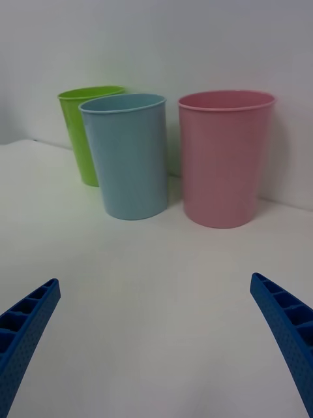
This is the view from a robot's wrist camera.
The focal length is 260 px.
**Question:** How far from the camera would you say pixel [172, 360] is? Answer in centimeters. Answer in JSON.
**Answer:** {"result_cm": 29.3}

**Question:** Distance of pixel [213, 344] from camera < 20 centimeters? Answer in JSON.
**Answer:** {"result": false}

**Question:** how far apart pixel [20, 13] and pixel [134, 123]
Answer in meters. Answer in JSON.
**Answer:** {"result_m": 0.642}

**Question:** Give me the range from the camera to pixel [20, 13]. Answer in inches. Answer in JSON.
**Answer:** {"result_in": 29.2}

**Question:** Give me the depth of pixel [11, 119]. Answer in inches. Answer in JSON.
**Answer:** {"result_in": 43.1}

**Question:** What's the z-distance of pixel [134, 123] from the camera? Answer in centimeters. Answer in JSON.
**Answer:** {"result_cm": 42.4}

